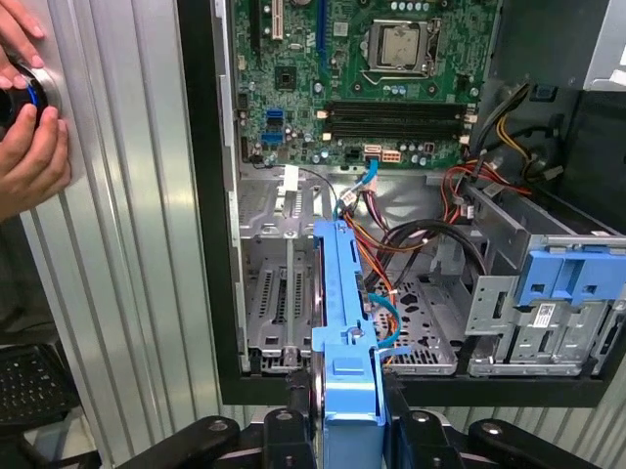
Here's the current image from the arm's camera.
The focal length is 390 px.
Less than 70cm from the camera: is that where point (x=23, y=140) is?
=> yep
Please verify whether the lens is less than 110cm from point (x=214, y=410).
=> yep
From where this photo was taken, how far away is point (x=85, y=138) (cm)?
=> 42.3cm
What's the camera depth reading for point (x=562, y=79) (cm)?
=> 27.5cm
Estimate the distance that separates point (x=276, y=271) and point (x=85, y=138). In cm, please.
=> 26.0cm
How far is point (x=402, y=257) from point (x=286, y=124) (cm)?
=> 21.5cm
Does the gap between the lens and point (x=276, y=271) exceed 19cm?
=> yep
